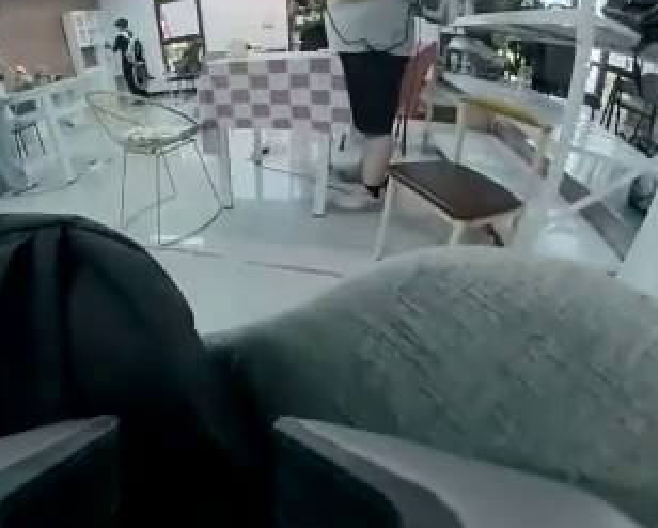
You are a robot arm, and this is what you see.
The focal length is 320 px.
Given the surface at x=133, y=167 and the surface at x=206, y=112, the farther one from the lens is the surface at x=133, y=167.
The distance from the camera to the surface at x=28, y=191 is 177 centimeters.
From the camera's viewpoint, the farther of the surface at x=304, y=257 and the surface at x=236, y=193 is the surface at x=236, y=193.
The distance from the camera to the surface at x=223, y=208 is 173 centimeters.
